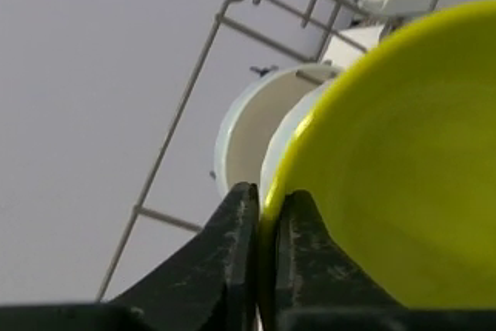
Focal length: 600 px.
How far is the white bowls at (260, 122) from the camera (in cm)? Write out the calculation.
True span ≈ 8.5 cm
Opposite edges: (216, 182), (302, 65)
Span in pixels = √((302 − 216)² + (182 − 65)²) = 145 px
Depth = focal length × true span ÷ span in pixels = 600 × 8.5 ÷ 145 = 35.2 cm
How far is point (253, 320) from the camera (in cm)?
10.6
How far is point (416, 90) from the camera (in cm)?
15.1
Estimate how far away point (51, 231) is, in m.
0.56
